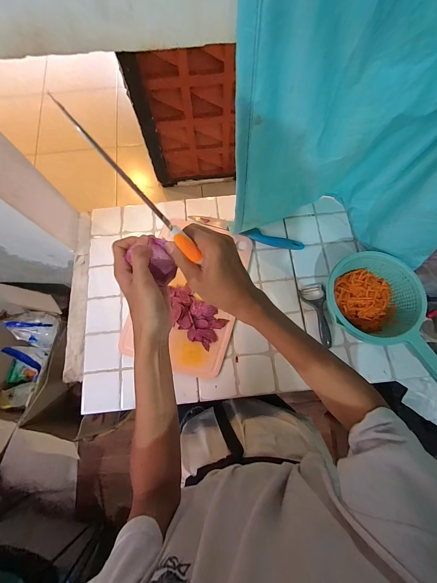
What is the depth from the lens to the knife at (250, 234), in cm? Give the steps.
Edge pixels: (193, 216), (302, 249)
Actual span across the line of sight: about 28.6 cm
Span in the image = sqrt((302 - 193)^2 + (249 - 216)^2) = 114 px
Focal length: about 240 px
Depth = focal length * actual span / span in the image = 240 * 28.6 / 114 = 60.2 cm
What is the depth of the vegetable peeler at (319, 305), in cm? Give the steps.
Edge pixels: (319, 284), (328, 348)
Actual span across the line of sight: about 14.7 cm
Span in the image = sqrt((328 - 319)^2 + (348 - 284)^2) = 65 px
Depth = focal length * actual span / span in the image = 240 * 14.7 / 65 = 54.3 cm
